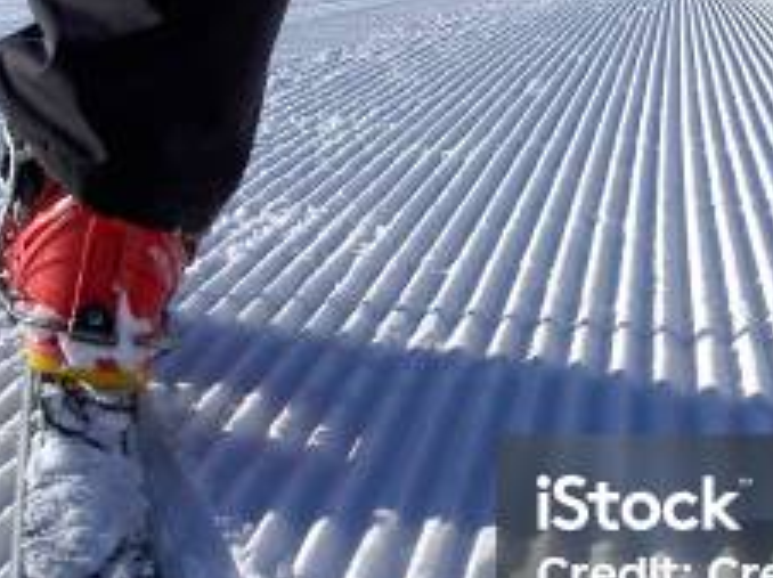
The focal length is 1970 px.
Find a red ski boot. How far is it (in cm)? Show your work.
Location: (83, 282)
Opposite edges: (5, 159), (145, 381)
Size in the image = √((145 − 5)² + (381 − 159)²) = 262 px
Real size ≈ 14.7 cm
Depth = focal length × real size ÷ size in the image = 1970 × 14.7 ÷ 262 = 110.5 cm
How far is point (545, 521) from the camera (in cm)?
102.1
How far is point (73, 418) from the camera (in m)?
1.08
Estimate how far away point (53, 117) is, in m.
1.05
